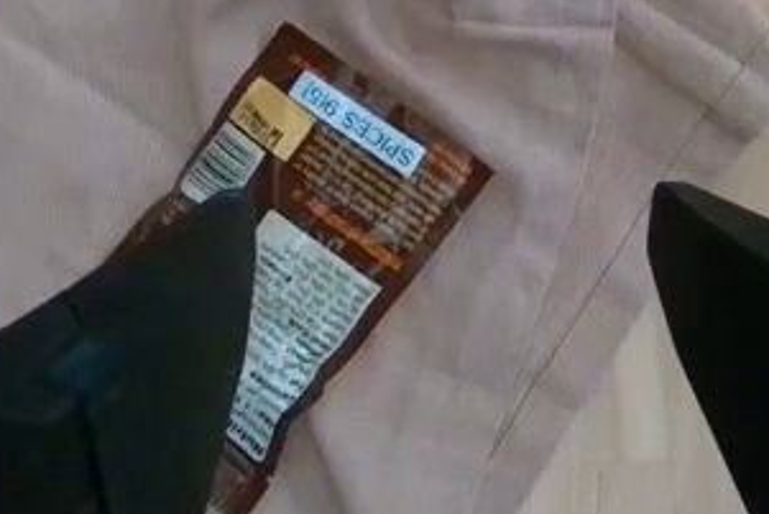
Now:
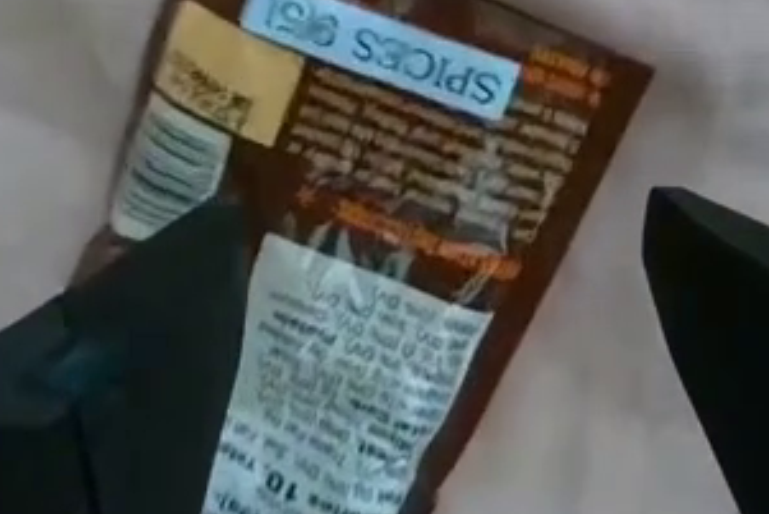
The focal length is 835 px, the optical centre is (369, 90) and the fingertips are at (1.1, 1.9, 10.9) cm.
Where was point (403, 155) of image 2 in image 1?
[355, 183]
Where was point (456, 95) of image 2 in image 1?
[389, 157]
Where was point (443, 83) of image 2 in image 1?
[384, 149]
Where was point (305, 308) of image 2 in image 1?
[279, 257]
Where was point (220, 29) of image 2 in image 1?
[275, 94]
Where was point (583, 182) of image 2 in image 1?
[444, 225]
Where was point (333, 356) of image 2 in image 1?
[287, 290]
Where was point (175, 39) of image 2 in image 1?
[247, 94]
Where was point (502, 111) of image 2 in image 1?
[411, 172]
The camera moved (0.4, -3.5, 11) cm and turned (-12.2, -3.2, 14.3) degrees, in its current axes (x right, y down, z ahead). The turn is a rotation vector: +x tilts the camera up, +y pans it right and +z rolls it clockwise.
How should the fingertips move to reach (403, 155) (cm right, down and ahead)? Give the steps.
Same point in image 1: (355, 183)
Lens distortion: small
Without the rotation = (355, 183) rotated by (12.2, 3.2, -14.3) degrees = (403, 1)
Parallax in y = 1 - 155 = -154 px
Pixels from centre = 1 - 90 = -89 px
Depth = (focal length * move down - pixels from centre * move ahead) / parallax = (835 * (-3.5) - (-89) * 11) / (-154) = (-2922.5 - (-979)) / (-154) = -1943.5 / (-154) = 12.6 cm
Right of the camera = (x - centre x) * depth / focal length = (403 - 369) * 12.6 / 835 = 0.5 cm
Down from the camera = (y - centre y) * depth / focal length = (155 - 90) * 12.6 / 835 = 1.0 cm
Offset = (right, down, depth) - fingertips = (0.5, 1.0, 12.6) - (1.1, 1.9, 10.9) = (-0.6, -0.9, 1.7) cm
Between the fingers? no
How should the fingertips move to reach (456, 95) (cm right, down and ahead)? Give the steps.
Same point in image 1: (389, 157)
Lens distortion: small
Without the rotation = (389, 157) rotated by (12.2, 3.2, -14.3) degrees = (430, -33)
Parallax in y = -33 - 95 = -128 px
Pixels from centre = -33 - 90 = -123 px
Depth = (focal length * move down - pixels from centre * move ahead) / parallax = (835 * (-3.5) - (-123) * 11) / (-128) = (-2922.5 - (-1353)) / (-128) = -1569.5 / (-128) = 12.3 cm
Right of the camera = (x - centre x) * depth / focal length = (456 - 369) * 12.3 / 835 = 1.3 cm
Down from the camera = (y - centre y) * depth / focal length = (95 - 90) * 12.3 / 835 = 0.1 cm
Offset = (right, down, depth) - fingertips = (1.3, 0.1, 12.3) - (1.1, 1.9, 10.9) = (0.2, -1.8, 1.4) cm
Between the fingers? no
